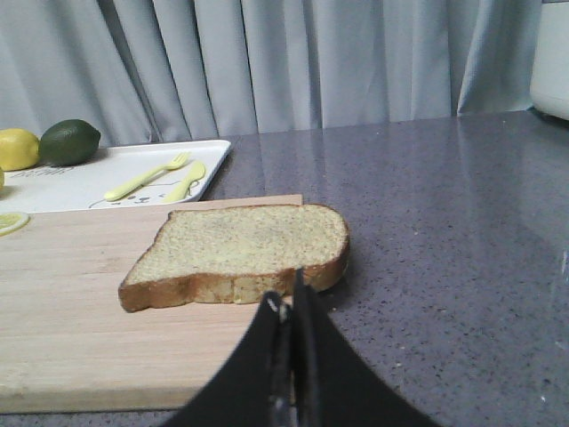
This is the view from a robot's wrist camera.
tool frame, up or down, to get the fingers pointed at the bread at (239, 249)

Down.

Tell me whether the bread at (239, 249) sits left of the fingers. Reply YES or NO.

YES

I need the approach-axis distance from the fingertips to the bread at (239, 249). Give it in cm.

Roughly 16.6 cm.

